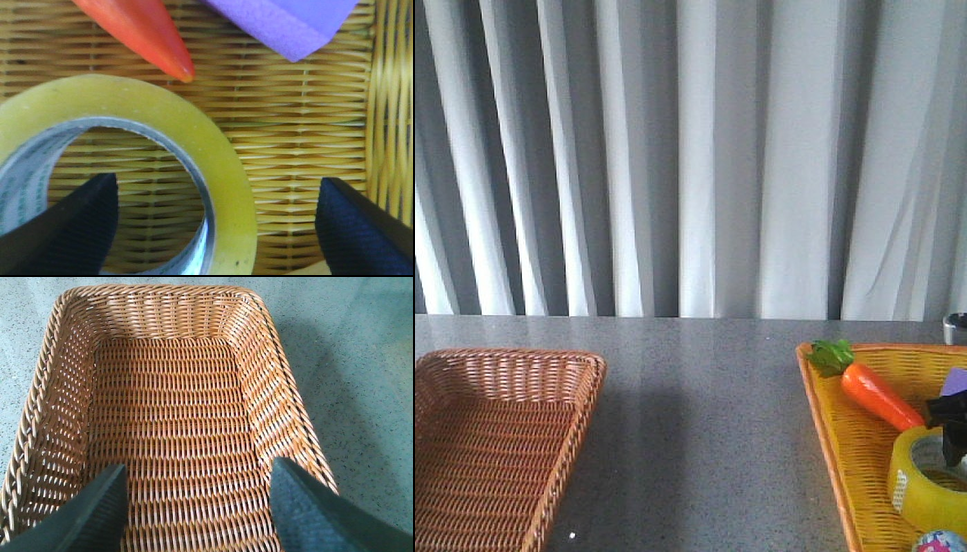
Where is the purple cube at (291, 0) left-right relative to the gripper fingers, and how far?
right by 2.0 cm
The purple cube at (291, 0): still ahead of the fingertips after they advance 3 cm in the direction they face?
no
